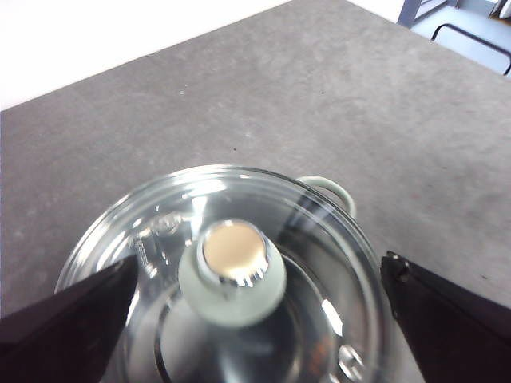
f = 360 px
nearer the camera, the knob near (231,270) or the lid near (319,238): the knob
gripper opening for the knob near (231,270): 6.6 centimetres
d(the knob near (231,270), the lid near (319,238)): 13.5 centimetres
